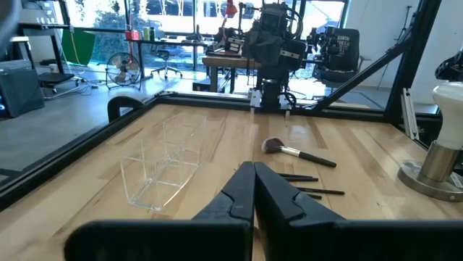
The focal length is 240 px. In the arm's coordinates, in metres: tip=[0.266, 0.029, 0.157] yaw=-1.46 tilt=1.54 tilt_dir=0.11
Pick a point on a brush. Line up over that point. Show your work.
Brush: at (273, 146)
Where the gripper would land: below the picture
Offset right in the picture ≈ 0.074 m
Offset up in the picture ≈ 0.359 m
Picture right, in the arm's axes = (cos(yaw), sin(yaw)) = (cos(-1.46), sin(-1.46)) = (0.111, -0.994)
Picture up, in the arm's axes = (-sin(yaw), cos(yaw)) = (0.994, 0.111)
Move = offset right × picture right + offset up × picture up = 0.074 × (0.111, -0.994) + 0.359 × (0.994, 0.111) = (0.365, -0.034) m
Target = tip + move = (0.266, 0.029) + (0.365, -0.034) = (0.631, -0.005) m
Distance to move = √(0.365² + (-0.034)²) = 0.367 m
Lined up already (within 0.02 m)? 0.367 ≥ 0.02, so no
